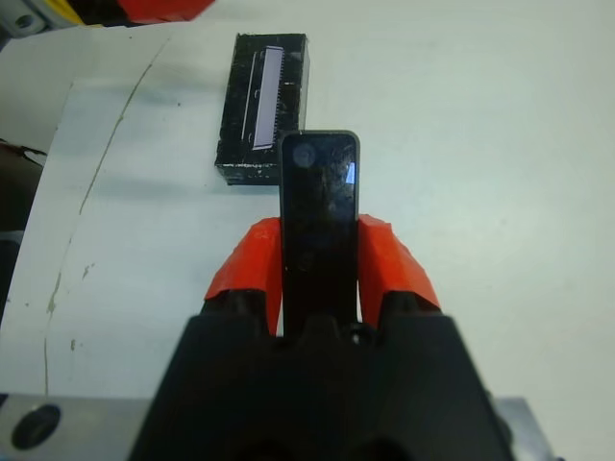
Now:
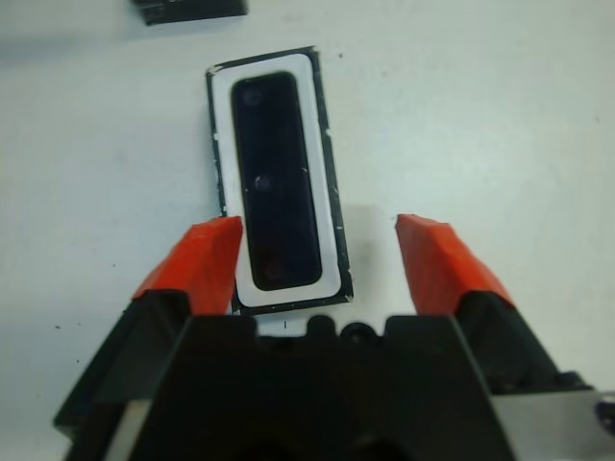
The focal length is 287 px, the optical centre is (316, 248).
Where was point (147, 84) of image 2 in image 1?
[224, 225]
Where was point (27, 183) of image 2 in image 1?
[121, 288]
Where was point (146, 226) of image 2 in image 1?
hidden
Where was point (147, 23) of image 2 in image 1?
[228, 184]
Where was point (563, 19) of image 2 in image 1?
[539, 203]
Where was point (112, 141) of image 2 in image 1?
[192, 265]
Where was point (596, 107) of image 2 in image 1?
[566, 274]
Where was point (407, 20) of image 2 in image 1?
[417, 198]
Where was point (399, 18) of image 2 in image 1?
[411, 196]
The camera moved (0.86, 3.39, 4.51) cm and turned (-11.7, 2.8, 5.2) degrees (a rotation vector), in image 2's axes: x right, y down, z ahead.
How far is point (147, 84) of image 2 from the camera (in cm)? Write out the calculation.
In image 1: (224, 225)
Lens distortion: small
Corrected for the turn = (224, 225) rotated by (11.7, -2.8, -5.2) degrees = (200, 173)
Parallax in y = 173 - 84 = 89 px
Pixels from centre = 173 - 248 = -75 px
Depth = (focal length * move down - pixels from centre * move ahead) / parallax = (287 * 3.39 - (-75) * 4.51) / 89 = (972.93 - (-338.25)) / 89 = 1311.18 / 89 = 14.7 cm
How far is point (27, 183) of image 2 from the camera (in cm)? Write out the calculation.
In image 1: (121, 288)
Lens distortion: too large to triangulate
Depth by eye ≈ 14.4 cm
